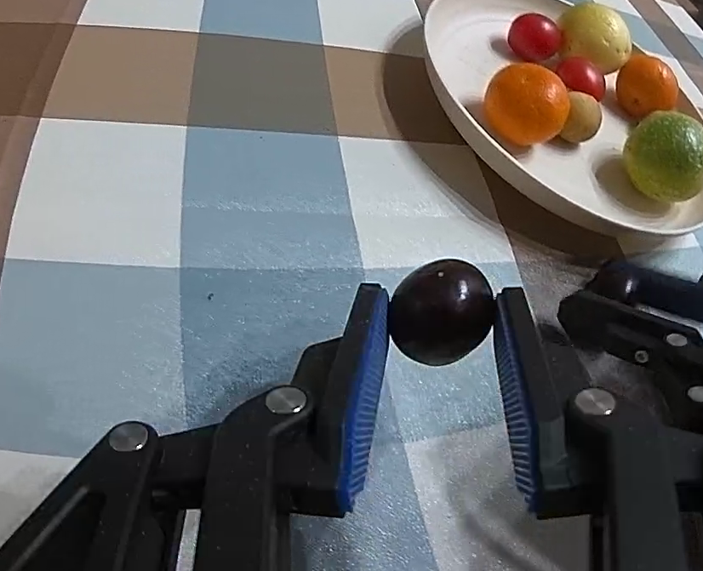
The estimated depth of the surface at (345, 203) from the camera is 7.9 in.
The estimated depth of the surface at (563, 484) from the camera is 2.8 in.
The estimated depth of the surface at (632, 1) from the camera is 16.2 in.
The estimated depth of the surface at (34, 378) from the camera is 5.4 in.
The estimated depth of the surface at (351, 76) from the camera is 9.4 in.
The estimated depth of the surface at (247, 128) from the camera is 8.1 in.
